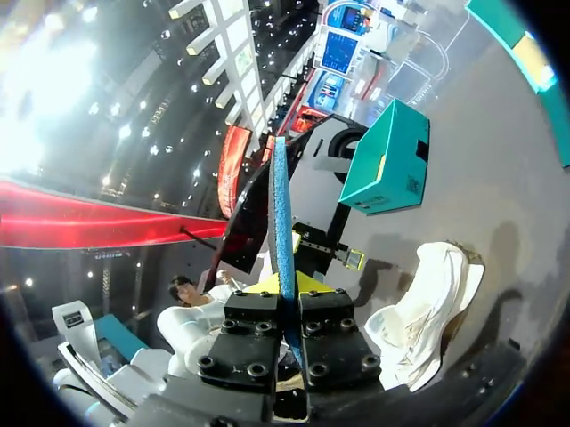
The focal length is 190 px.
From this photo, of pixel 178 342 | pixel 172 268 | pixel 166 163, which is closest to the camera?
pixel 178 342

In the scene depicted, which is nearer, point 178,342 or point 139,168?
point 178,342

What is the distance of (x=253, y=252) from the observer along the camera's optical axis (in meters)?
2.782

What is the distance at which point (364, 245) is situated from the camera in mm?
675

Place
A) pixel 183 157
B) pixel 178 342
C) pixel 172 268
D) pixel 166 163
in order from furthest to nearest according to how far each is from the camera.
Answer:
pixel 172 268 > pixel 183 157 > pixel 166 163 > pixel 178 342

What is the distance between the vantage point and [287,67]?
21.803ft

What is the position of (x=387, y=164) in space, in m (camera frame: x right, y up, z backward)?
(0.240, 0.100, -0.409)

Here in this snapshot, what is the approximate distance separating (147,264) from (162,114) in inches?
196.45

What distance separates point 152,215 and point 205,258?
9.486 feet

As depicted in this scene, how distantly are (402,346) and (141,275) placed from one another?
291.58 inches

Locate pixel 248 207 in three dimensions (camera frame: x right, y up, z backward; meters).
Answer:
(-0.611, -0.039, -2.816)

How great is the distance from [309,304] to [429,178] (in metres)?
0.489

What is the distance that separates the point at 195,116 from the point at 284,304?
6.603m

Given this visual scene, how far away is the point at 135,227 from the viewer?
14.064 ft

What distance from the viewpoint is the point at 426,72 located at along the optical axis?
7.747 ft

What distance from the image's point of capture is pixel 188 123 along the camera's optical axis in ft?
16.508

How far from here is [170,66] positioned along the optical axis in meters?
3.416

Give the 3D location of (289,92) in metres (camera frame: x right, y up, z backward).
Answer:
(-0.016, 4.867, -7.183)

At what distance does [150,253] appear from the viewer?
16.880 feet

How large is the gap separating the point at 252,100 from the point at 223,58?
2.349 metres

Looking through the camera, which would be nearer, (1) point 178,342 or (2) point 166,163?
(1) point 178,342

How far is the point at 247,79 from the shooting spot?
597.1cm

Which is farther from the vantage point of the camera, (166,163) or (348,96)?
(348,96)
